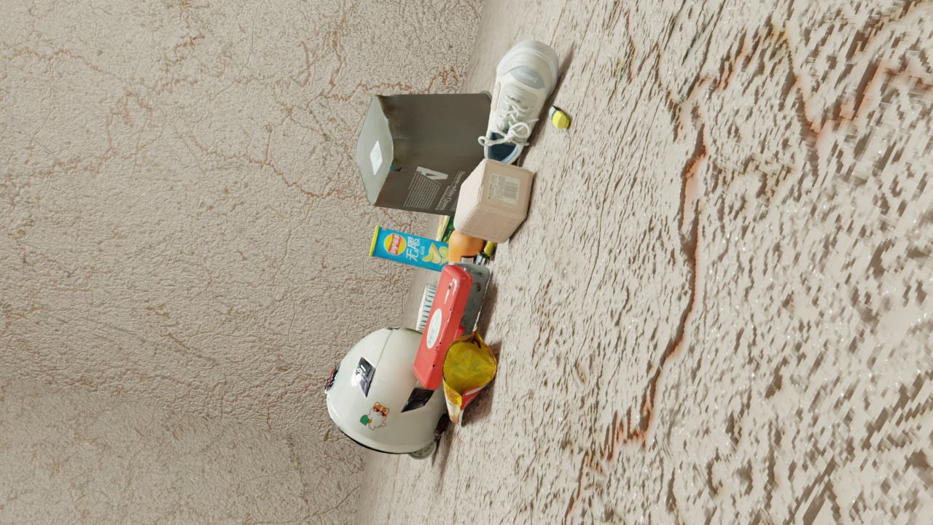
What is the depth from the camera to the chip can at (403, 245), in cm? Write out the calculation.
Edge pixels: (372, 240), (447, 258)
True size across the line of sight ≈ 17.4 cm
Size in the image = sqrt((447 - 372)^2 + (258 - 240)^2) = 77 px
Focal length ≈ 670 px
Distance = focal length * true size / size in the image = 670 * 17.4 / 77 = 151.4 cm
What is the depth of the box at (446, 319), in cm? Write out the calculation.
Edge pixels: (470, 263), (431, 390)
True size across the line of sight ≈ 21.7 cm
Size in the image = sqrt((470 - 431)^2 + (390 - 263)^2) = 133 px
Distance = focal length * true size / size in the image = 670 * 21.7 / 133 = 109.3 cm
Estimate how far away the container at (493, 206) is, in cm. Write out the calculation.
Edge pixels: (502, 162), (482, 239)
True size across the line of sight ≈ 11.8 cm
Size in the image = sqrt((502 - 482)^2 + (239 - 162)^2) = 80 px
Distance = focal length * true size / size in the image = 670 * 11.8 / 80 = 98.8 cm
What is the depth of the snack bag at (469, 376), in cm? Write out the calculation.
Edge pixels: (492, 352), (448, 414)
True size across the line of sight ≈ 11.3 cm
Size in the image = sqrt((492 - 448)^2 + (414 - 352)^2) = 76 px
Distance = focal length * true size / size in the image = 670 * 11.3 / 76 = 99.6 cm
